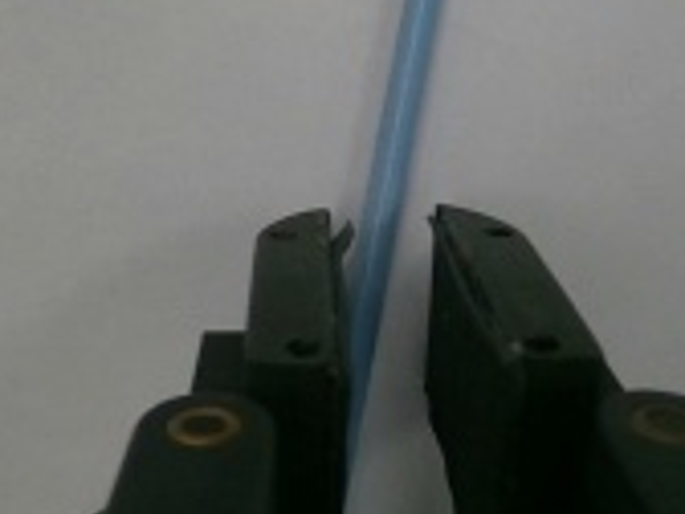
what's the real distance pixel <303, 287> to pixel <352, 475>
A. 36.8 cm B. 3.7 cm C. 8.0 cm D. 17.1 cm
B
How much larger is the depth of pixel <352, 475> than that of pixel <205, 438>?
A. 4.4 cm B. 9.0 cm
A
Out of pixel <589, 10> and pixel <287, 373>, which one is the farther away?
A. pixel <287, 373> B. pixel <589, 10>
B
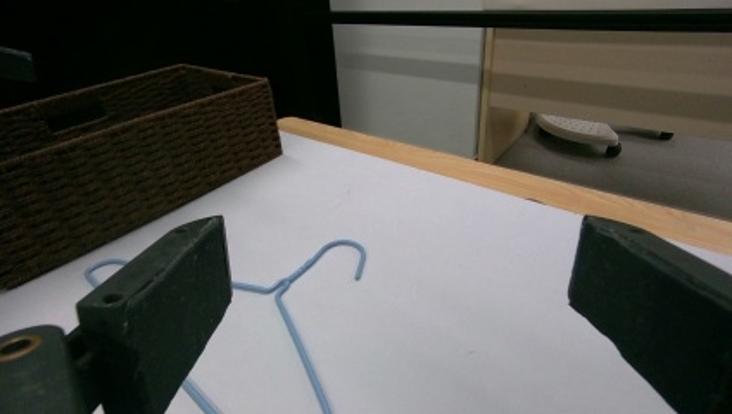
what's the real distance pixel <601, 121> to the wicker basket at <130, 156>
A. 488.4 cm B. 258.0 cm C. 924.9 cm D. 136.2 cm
D
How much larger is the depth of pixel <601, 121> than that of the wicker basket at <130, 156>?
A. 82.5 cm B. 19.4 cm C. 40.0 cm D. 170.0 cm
A
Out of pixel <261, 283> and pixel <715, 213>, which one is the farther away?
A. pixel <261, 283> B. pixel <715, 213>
B
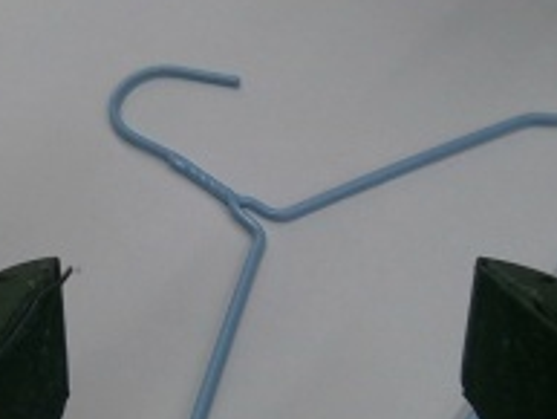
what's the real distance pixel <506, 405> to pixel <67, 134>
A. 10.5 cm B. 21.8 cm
B
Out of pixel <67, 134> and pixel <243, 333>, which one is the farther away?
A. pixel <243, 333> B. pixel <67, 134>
B
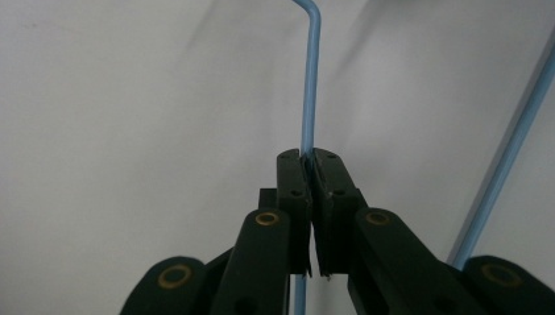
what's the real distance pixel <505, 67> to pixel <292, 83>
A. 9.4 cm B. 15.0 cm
A
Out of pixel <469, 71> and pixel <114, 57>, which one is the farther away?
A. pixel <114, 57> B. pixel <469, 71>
A
